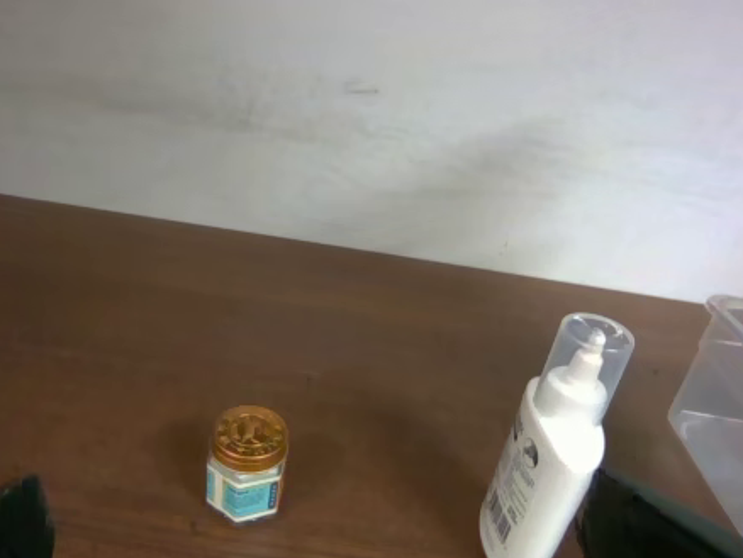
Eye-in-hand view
- If the picture stays fixed, which way must the frame move to put the bottle seen at x=552, y=455 in the centre, right or left?
a) left
b) right
- b
- Could the gripper sweep through the whole right half of the photo and hit the bottle seen at x=552, y=455?
a) yes
b) no
- a
